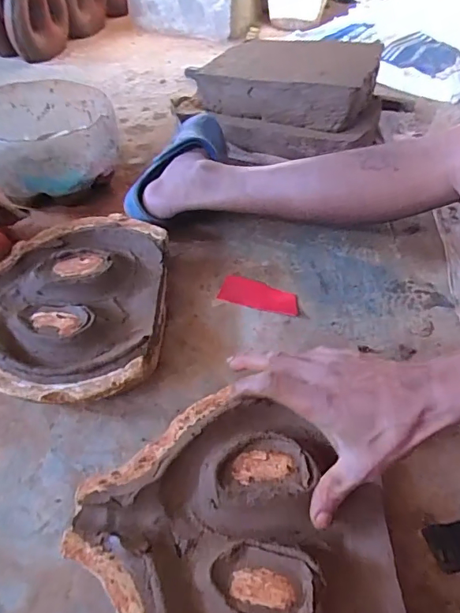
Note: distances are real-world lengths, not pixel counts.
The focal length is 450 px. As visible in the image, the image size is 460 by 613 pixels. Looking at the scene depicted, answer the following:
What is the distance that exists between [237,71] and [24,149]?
1.394ft

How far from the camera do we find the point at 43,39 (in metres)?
1.23

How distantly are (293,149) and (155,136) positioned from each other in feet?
0.98

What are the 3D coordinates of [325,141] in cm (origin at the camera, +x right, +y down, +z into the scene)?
(17.0, -29.5, 80.5)

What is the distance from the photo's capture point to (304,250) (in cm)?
68.1

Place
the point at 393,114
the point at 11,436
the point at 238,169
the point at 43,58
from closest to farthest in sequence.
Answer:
1. the point at 11,436
2. the point at 238,169
3. the point at 393,114
4. the point at 43,58

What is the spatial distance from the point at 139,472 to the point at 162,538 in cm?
5.7

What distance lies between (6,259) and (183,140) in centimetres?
30.6

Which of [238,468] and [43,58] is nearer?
[238,468]

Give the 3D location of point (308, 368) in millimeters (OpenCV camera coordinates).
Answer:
(67, 53, 385)

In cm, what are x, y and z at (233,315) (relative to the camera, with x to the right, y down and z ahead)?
(0.4, 1.1, 58.5)

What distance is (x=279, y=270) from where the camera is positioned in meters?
0.65

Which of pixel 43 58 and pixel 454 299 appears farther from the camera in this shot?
pixel 43 58

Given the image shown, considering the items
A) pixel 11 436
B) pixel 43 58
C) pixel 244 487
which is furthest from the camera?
pixel 43 58

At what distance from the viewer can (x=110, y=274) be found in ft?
1.80

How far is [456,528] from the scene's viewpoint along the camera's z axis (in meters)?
0.40

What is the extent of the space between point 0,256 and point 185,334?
0.25 meters

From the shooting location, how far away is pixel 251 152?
0.86 m

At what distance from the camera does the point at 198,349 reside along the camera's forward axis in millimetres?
546

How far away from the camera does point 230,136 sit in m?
0.85

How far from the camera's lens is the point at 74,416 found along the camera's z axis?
477 millimetres

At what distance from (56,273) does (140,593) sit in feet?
1.19
